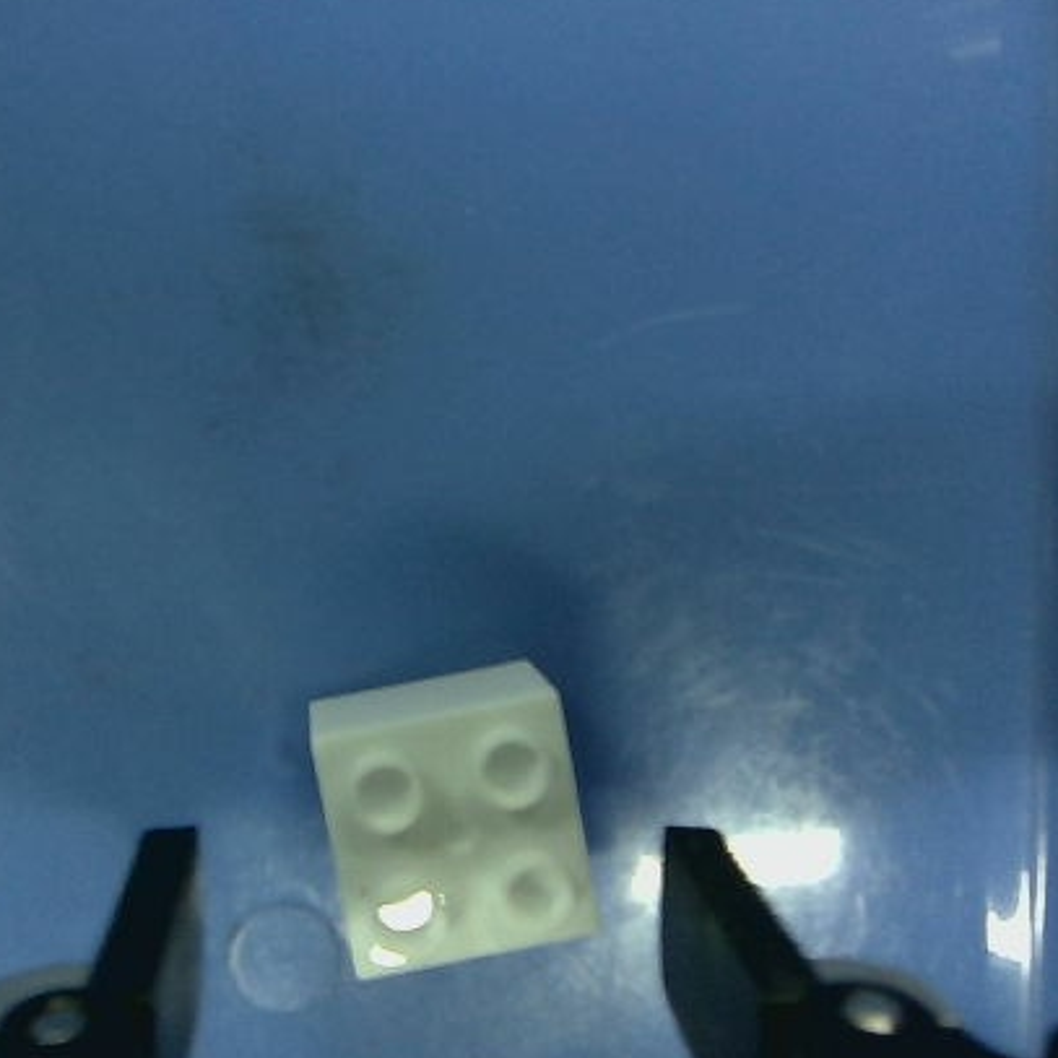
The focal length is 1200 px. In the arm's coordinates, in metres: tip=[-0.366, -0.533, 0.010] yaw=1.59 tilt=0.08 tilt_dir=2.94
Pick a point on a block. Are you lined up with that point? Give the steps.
Block: pixel (448, 788)
Spot straight below the gripper: (440, 875)
Gap right in the picture ≈ 0.000 m
Gap up in the picture ≈ 0.013 m
Picture right, in the arm's axes = (cos(yaw), sin(yaw)) = (cos(1.59), sin(1.59)) = (-0.019, 1.000)
Picture up, in the arm's axes = (-sin(yaw), cos(yaw)) = (-1.000, -0.019)
Move = gap right × picture right + gap up × picture up = 0.000 × (-0.019, 1.000) + 0.013 × (-1.000, -0.019) = (-0.013, 0.000) m
Target = tip + move = (-0.366, -0.533) + (-0.013, 0.000) = (-0.379, -0.533) m
Length of the move = √((-0.013)² + 0.000²) = 0.013 m
Lined up (within 0.02 m)? 0.013 < 0.02, so yes
